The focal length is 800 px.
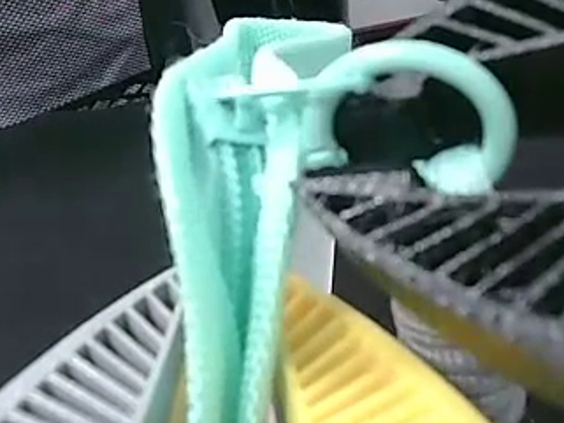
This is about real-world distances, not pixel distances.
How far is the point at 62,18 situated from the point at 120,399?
60.0 cm

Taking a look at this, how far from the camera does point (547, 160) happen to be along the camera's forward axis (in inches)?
16.73

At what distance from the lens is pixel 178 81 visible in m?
0.12

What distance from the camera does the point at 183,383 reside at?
109 mm

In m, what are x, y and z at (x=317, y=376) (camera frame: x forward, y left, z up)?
(0.104, -0.004, -0.021)

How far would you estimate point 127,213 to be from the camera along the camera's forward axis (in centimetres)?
42.0

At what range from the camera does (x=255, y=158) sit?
0.394 ft

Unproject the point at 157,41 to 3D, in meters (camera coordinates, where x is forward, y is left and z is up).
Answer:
(0.673, 0.107, 0.146)

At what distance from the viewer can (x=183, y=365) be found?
0.358 feet

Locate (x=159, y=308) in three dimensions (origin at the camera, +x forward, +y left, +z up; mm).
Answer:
(115, 18, -14)

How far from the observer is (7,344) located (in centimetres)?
36.4

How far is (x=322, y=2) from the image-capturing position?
1.64m

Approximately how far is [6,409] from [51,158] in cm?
38.0

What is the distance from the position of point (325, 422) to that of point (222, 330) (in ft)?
0.06

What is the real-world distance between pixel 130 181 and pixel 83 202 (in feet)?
0.09

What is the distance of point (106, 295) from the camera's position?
380 mm
